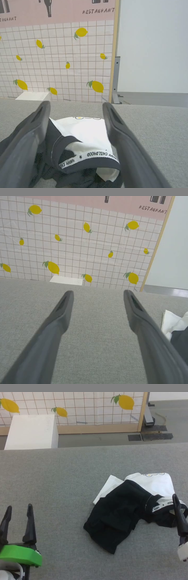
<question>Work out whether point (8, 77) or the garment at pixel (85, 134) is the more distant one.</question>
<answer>point (8, 77)</answer>
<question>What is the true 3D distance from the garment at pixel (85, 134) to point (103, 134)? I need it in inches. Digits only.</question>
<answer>1.5</answer>
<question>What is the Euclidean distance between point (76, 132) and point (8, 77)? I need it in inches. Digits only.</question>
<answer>38.4</answer>
